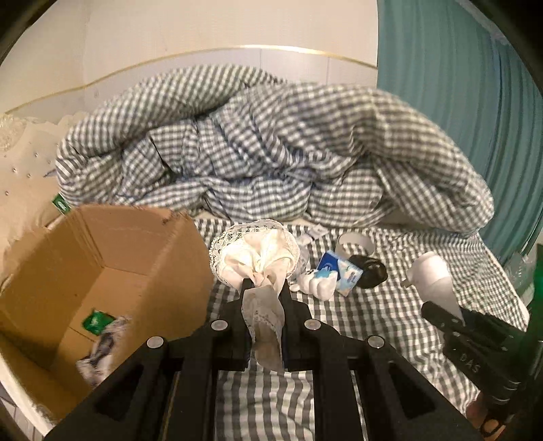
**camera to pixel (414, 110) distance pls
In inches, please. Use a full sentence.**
The distance from the camera to pixel (414, 110) comes out to 10.9 inches.

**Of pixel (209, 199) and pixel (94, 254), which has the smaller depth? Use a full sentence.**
In this photo, of pixel (209, 199) and pixel (94, 254), the one closer to the camera is pixel (94, 254).

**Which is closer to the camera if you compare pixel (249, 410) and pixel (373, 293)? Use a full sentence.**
Between pixel (249, 410) and pixel (373, 293), the one more in the foreground is pixel (249, 410).

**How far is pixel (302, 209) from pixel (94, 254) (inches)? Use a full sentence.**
The distance separating pixel (302, 209) and pixel (94, 254) is roughly 18.5 inches.

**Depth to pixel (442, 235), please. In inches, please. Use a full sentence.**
The distance from the camera to pixel (442, 235) is 15.9 inches.

